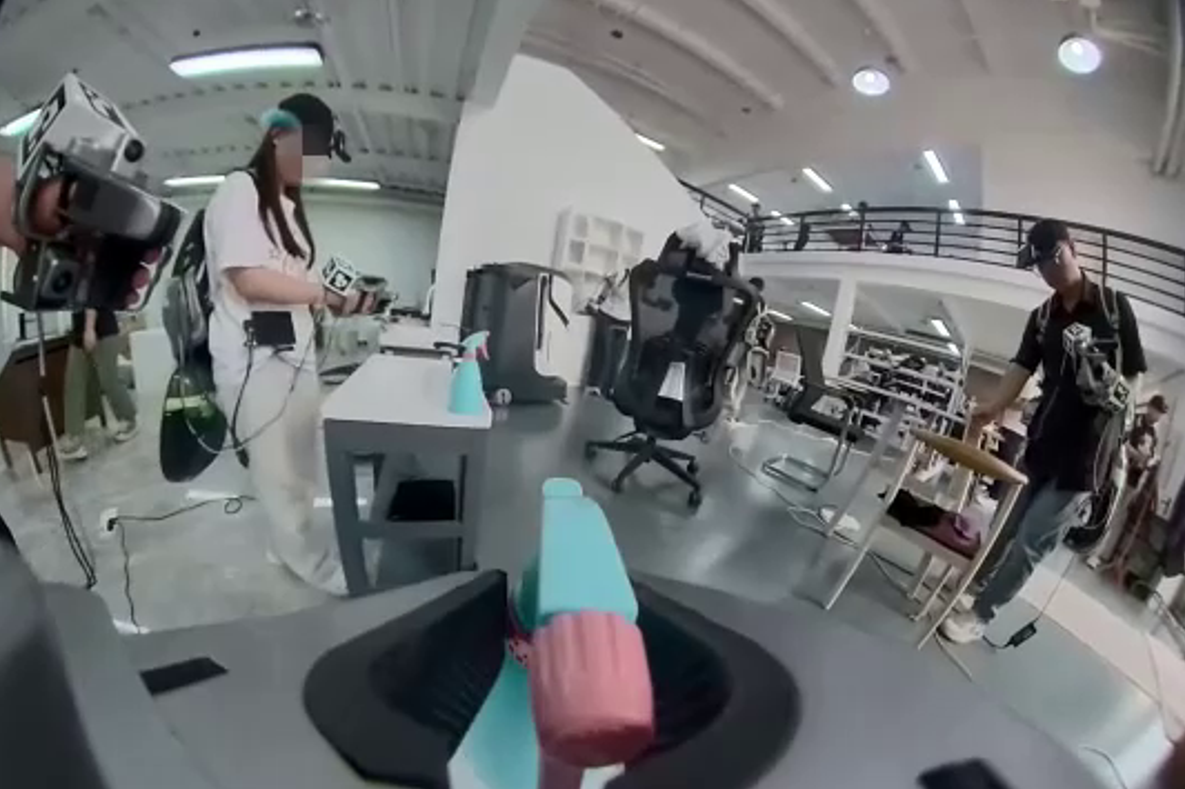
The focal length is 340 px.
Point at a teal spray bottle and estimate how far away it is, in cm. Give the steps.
Position in the image: (467, 392)
Opposite edges: (469, 336), (469, 414)
Apparent span = 414 - 336 = 78 px
Actual span ~ 19.8 cm
Distance = focal length * actual span / apparent span = 340 * 19.8 / 78 = 86.3 cm
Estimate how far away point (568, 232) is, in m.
3.539
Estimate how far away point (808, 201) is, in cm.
621.5
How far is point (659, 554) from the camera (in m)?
1.200
